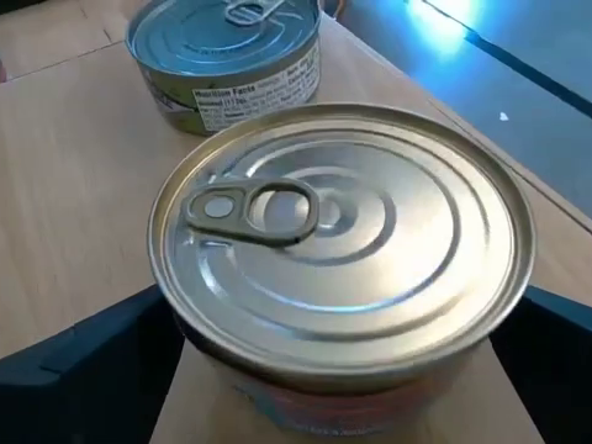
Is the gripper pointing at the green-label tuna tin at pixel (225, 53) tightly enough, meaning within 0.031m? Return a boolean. False
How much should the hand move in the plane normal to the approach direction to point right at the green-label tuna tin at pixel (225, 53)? 0.041m to the left, then 0.063m up
